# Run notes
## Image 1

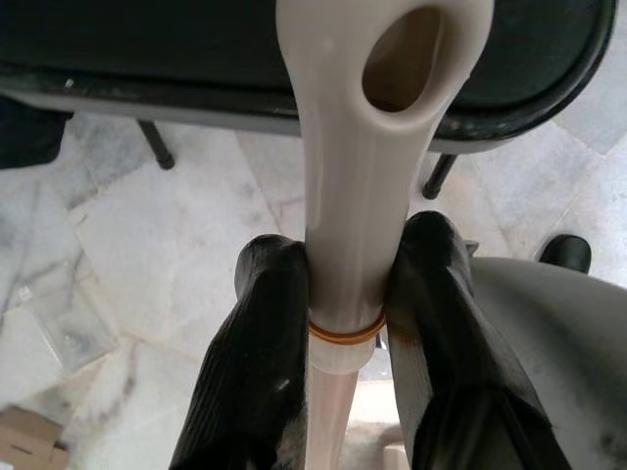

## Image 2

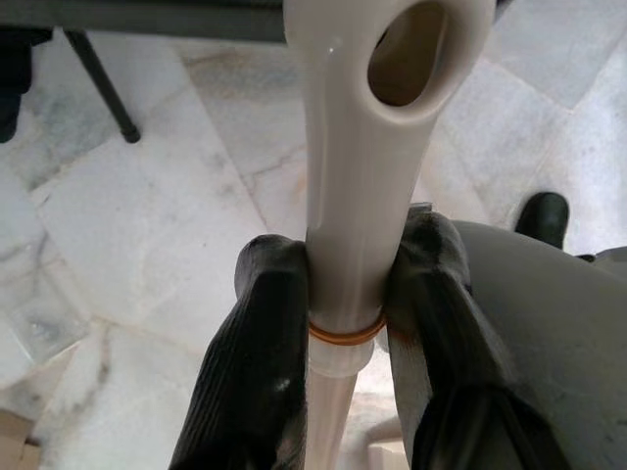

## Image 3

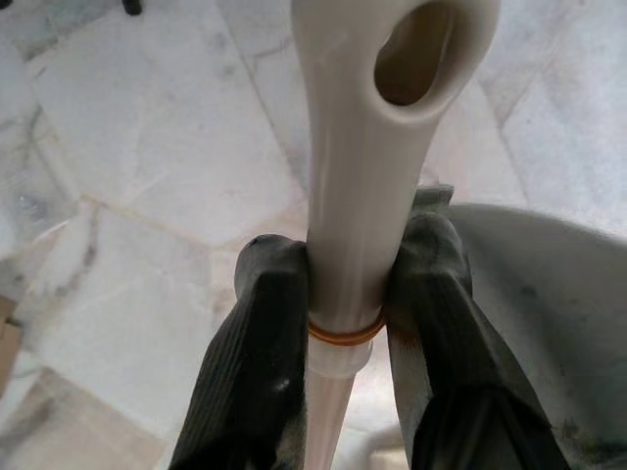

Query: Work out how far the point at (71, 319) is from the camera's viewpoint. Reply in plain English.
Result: Roughly 64.9 centimeters from the viewpoint.
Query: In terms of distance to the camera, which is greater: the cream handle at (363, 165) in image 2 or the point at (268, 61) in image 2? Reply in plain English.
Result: The point at (268, 61) in image 2, by depth.
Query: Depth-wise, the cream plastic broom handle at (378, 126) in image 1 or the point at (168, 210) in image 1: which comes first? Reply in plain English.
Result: Pretty sure it's the cream plastic broom handle at (378, 126) in image 1.
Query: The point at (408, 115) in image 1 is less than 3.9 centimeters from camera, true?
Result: no
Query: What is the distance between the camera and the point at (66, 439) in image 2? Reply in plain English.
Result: 66.8 centimeters.
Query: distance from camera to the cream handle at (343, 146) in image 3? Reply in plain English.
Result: 6.5 centimeters or so.
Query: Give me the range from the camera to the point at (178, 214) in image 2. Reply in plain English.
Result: The point at (178, 214) in image 2 sits about 62.2 centimeters away.
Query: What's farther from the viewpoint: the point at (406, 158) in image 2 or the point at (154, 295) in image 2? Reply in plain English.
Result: The farther one is the point at (154, 295) in image 2.
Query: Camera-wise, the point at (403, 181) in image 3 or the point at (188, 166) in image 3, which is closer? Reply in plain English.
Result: The point at (403, 181) in image 3 sits closer.
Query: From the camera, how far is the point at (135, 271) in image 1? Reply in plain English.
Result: 66.5 centimeters, roughly.
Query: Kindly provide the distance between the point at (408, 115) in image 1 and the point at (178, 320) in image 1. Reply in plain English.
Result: The distance is about 67.2 centimeters.
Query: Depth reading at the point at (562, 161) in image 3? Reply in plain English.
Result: Close to 59.2 centimeters.
